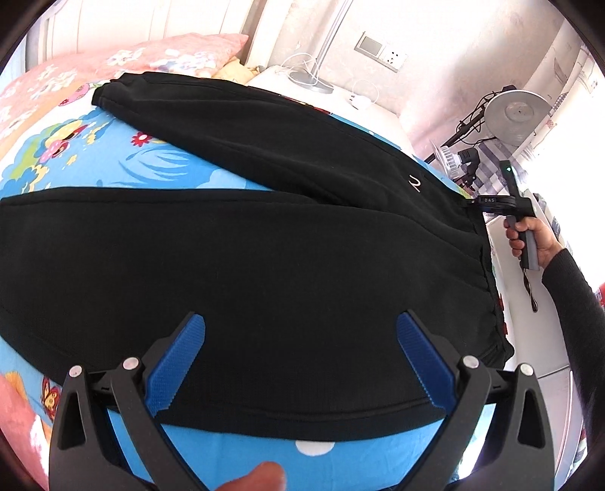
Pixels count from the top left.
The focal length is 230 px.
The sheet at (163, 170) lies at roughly 22.2 cm from the camera.
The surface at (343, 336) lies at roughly 18.8 cm from the camera.
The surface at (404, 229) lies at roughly 25.5 cm from the camera.
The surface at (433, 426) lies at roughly 17.6 cm from the camera.
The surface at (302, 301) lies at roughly 19.3 cm from the camera.
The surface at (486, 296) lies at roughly 28.5 cm from the camera.
